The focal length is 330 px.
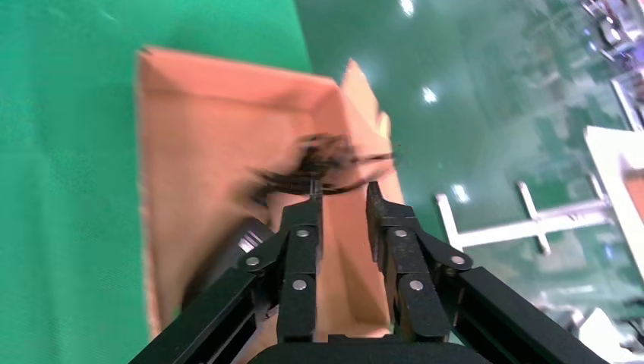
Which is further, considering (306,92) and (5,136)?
(306,92)

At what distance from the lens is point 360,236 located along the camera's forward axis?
1.146 feet

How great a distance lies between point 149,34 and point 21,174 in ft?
0.56

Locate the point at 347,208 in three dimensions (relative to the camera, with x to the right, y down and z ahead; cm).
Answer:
(2.5, 2.5, 36.2)

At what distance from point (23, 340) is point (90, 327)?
35 millimetres

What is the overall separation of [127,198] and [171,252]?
5.7 centimetres

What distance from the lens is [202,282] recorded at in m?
0.28

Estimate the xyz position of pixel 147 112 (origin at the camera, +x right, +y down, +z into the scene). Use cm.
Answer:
(-15.9, -6.6, 29.7)

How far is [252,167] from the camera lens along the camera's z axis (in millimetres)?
340

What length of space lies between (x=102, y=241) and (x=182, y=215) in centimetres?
6.1

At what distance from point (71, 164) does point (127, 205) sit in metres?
0.05

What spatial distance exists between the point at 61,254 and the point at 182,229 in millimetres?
84

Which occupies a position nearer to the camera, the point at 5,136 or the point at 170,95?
the point at 5,136

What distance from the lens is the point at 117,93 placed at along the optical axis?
28.9cm

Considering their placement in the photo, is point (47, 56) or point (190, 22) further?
point (190, 22)

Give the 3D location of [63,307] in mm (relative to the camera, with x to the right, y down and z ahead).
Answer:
(-181, 85, 228)

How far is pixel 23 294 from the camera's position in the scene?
21.9 cm

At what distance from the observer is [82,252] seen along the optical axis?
243mm

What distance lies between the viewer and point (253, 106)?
0.36m

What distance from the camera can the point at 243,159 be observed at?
13.27 inches

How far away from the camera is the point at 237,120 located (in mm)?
347
